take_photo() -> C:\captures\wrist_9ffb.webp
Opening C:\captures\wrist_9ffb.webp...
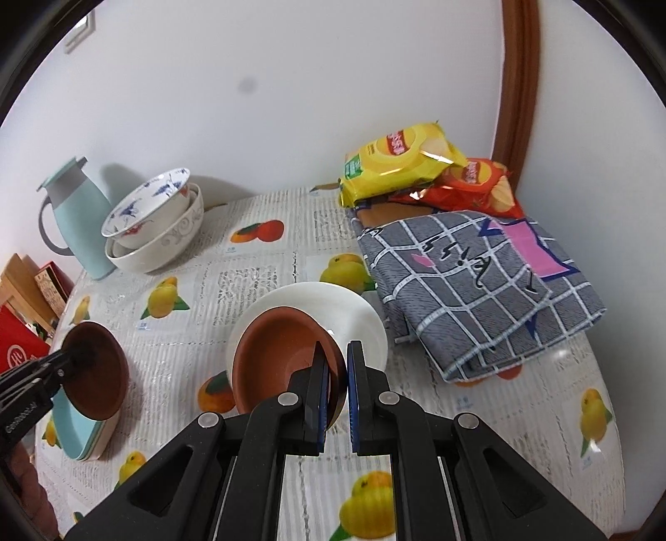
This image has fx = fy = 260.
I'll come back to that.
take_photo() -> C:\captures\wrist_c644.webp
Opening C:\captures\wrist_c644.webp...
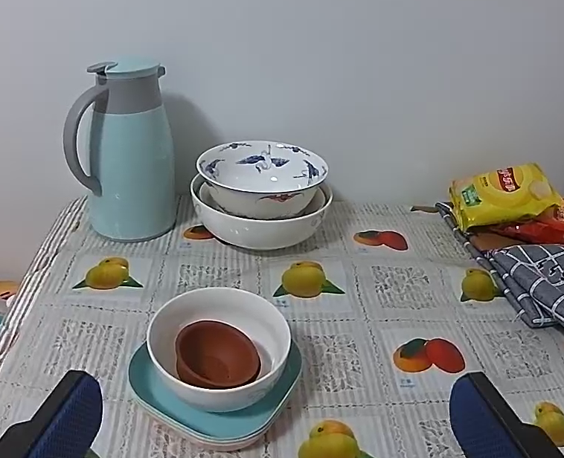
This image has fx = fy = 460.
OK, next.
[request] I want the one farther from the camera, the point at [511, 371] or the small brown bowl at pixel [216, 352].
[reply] the point at [511, 371]
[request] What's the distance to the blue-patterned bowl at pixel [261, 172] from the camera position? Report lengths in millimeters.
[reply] about 692 millimeters
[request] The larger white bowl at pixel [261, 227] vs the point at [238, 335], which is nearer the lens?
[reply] the point at [238, 335]
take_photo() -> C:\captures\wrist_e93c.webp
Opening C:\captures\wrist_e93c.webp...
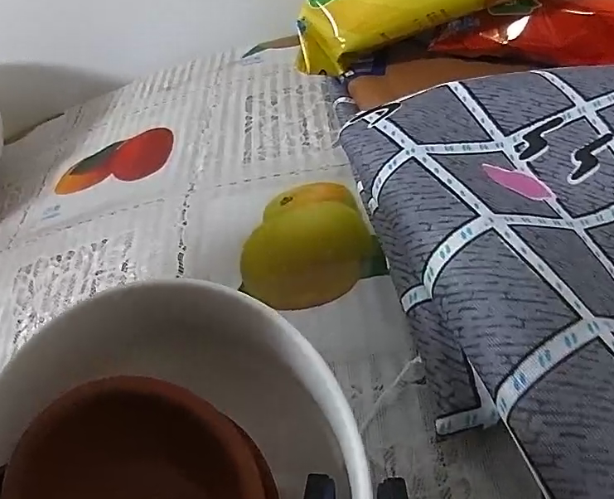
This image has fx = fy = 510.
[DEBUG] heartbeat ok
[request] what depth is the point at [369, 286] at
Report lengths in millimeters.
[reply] about 197 millimeters
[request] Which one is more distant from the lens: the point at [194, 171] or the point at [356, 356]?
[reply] the point at [194, 171]
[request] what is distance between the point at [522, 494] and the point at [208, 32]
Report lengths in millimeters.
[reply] about 376 millimeters
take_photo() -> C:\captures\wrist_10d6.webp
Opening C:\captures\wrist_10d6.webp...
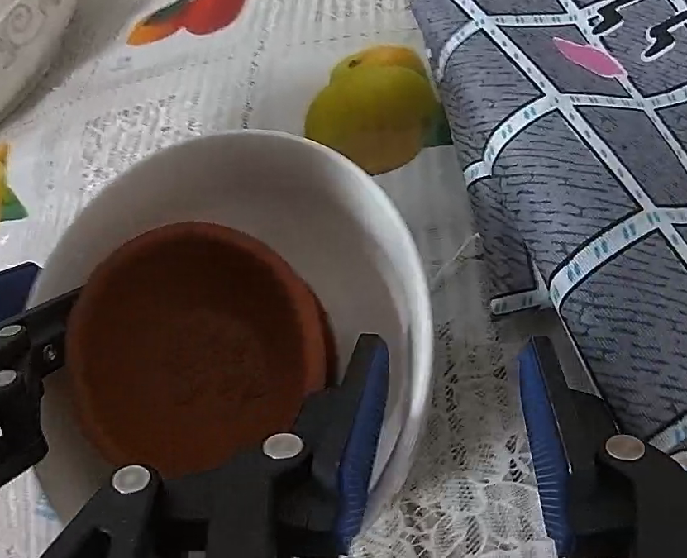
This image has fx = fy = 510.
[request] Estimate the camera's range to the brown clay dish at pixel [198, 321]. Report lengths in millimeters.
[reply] about 132 millimeters
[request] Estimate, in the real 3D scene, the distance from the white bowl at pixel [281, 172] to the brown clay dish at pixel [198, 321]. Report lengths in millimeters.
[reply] about 45 millimeters
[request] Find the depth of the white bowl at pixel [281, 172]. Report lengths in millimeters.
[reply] about 134 millimeters
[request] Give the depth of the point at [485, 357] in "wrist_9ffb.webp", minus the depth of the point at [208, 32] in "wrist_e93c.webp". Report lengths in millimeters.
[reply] -185 millimeters
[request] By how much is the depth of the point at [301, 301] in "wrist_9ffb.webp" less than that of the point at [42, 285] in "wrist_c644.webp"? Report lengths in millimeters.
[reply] 280 millimeters
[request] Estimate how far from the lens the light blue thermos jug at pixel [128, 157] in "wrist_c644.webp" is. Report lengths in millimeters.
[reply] about 551 millimeters
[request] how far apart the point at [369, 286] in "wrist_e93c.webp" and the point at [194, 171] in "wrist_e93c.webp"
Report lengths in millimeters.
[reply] about 127 millimeters
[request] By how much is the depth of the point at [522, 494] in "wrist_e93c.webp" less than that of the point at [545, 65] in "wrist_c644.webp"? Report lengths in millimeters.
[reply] 560 millimeters
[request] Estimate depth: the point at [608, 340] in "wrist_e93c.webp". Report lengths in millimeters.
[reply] about 100 millimeters
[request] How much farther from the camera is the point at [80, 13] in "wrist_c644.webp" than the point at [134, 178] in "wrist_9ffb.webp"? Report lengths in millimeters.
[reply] 214 millimeters
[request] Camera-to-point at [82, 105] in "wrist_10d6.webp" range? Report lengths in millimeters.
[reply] about 261 millimeters
